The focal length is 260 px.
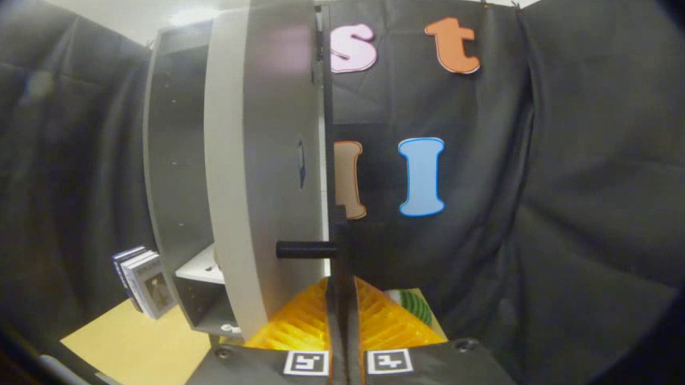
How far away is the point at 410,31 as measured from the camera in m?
0.741

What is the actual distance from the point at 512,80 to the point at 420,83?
348 mm

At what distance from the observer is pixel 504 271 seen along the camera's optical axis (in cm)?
90.0

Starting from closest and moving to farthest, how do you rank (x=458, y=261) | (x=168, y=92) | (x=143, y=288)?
(x=168, y=92)
(x=143, y=288)
(x=458, y=261)

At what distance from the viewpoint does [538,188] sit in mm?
728

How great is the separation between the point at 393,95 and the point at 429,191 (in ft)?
1.305

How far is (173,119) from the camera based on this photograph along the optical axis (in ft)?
1.614

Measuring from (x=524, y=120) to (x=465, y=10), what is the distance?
53.0cm

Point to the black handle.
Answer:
(306, 249)

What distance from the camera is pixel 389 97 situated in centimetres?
81.6

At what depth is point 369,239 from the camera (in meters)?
0.957

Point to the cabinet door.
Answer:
[256,140]

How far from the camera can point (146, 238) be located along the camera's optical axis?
3.227 feet

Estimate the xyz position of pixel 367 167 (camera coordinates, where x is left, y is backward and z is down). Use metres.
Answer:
(-0.086, -0.886, -0.096)

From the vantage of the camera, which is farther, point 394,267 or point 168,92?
point 394,267

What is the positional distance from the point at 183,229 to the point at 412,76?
34.02 inches

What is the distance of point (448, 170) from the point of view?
0.855 meters

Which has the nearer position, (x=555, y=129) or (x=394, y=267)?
(x=555, y=129)

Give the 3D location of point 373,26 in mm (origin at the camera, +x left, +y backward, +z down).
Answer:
(-113, -757, -671)
